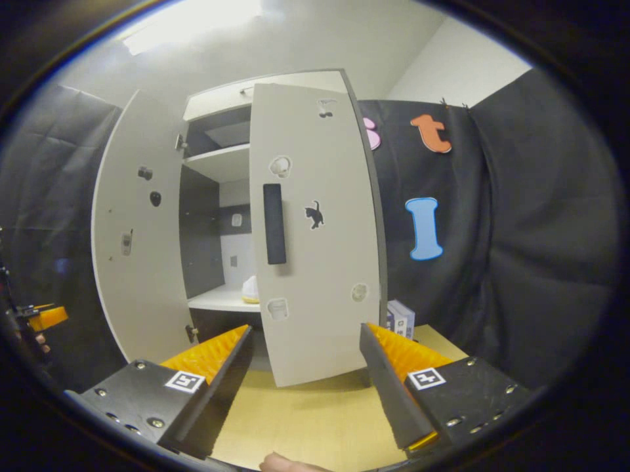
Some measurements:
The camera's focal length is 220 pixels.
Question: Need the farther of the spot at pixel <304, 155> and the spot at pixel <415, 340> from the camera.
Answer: The spot at pixel <415, 340>.

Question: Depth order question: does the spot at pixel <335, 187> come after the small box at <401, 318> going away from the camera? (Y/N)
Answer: N.

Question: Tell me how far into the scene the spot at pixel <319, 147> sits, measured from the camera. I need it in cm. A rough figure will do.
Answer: 42cm.

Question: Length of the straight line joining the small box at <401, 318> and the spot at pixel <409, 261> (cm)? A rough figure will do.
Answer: 46cm.

